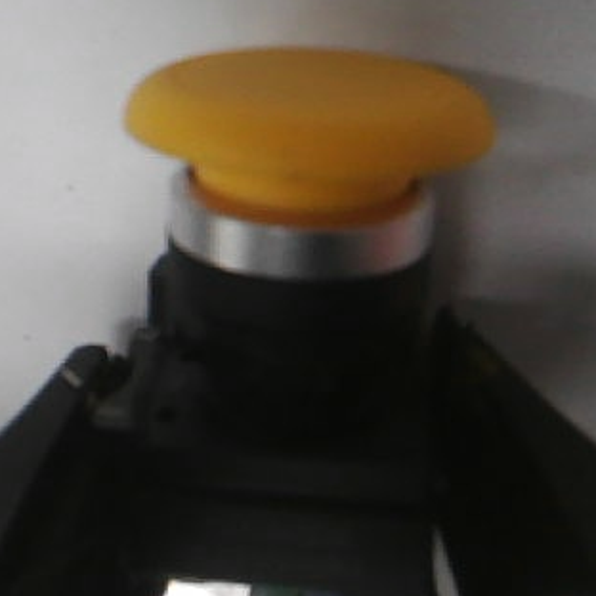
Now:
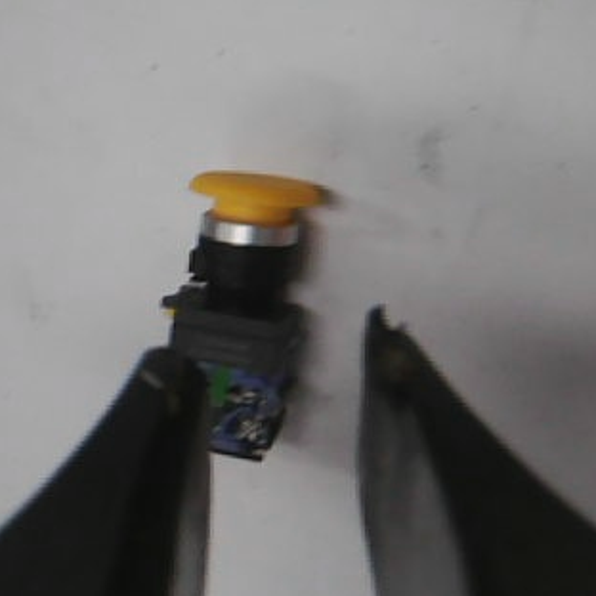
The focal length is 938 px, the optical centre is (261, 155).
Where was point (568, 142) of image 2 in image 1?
out of view
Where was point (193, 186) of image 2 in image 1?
[139, 121]
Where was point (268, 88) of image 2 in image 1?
out of view
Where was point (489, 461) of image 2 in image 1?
on the gripper
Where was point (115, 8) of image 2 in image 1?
out of view
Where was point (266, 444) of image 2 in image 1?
out of view
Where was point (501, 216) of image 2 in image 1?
out of view
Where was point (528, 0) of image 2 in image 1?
out of view
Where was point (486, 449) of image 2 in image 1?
on the gripper
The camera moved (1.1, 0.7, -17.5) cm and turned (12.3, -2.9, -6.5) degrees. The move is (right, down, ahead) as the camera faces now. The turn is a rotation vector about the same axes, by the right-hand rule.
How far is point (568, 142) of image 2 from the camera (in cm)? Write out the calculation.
Match in image 1: out of view, so can't triangulate
Depth by eye ≈ 27.4 cm
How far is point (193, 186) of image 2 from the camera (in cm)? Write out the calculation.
Match in image 1: (139, 121)
Lens distortion: small
Without the rotation = (139, 121) rotated by (-12.3, 2.9, 6.5) degrees = (179, 312)
Parallax in y = 312 − 186 = 126 px
Pixels from centre = 312 − 155 = 157 px
Depth = (focal length × move down − pixels from centre × move ahead) ÷ parallax = (938 × 0.7 − 157 × (-17.5)) ÷ 126 = (656.6 − (-2747.5)) ÷ 126 = 3404.1 ÷ 126 = 27.0 cm
